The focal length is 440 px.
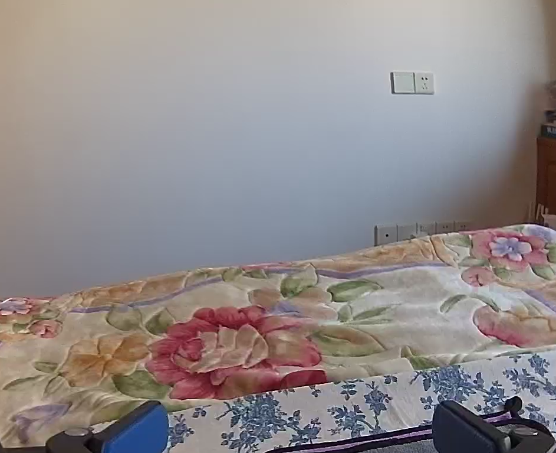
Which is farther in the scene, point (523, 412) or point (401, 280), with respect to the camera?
point (401, 280)

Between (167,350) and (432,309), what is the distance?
1.404 feet

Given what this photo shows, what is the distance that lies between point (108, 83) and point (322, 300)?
116.7cm

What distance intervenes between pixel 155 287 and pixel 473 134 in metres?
1.334

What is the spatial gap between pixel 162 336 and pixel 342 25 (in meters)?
1.264

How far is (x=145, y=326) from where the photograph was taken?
71.2cm

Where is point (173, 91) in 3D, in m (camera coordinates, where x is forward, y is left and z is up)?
(1.468, 0.365, 0.481)

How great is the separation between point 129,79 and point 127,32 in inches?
6.96

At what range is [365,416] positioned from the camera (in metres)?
0.423

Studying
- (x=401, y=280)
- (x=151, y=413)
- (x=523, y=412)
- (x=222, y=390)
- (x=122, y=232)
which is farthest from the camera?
(x=122, y=232)

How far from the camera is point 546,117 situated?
1.565m

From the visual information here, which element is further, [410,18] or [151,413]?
[410,18]

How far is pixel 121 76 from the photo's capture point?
143.3cm

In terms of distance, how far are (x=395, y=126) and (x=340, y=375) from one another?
124.1 centimetres

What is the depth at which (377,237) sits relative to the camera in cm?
165.4

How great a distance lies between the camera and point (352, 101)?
60.16 inches

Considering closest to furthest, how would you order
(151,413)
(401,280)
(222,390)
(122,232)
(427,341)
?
(151,413)
(222,390)
(427,341)
(401,280)
(122,232)

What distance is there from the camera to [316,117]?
1533 millimetres

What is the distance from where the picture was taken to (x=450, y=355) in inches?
20.51

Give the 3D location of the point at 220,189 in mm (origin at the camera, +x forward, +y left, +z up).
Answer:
(1566, 206, 133)

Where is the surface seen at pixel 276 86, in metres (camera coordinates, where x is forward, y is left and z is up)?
(1.496, 0.010, 0.495)

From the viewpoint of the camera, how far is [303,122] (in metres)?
1.535

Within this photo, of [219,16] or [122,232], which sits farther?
[122,232]
